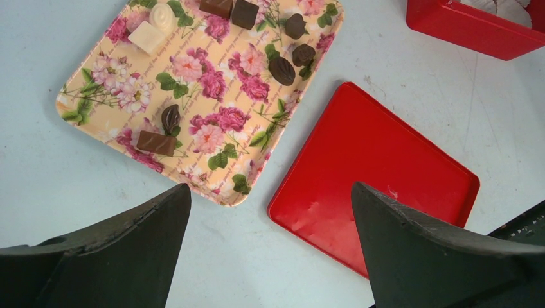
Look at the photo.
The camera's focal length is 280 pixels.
How far ahead of your fingertips is the tray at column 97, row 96, counting only the way the gripper faces, in mm?
149
Would you say the tray is left or right of the gripper?
left
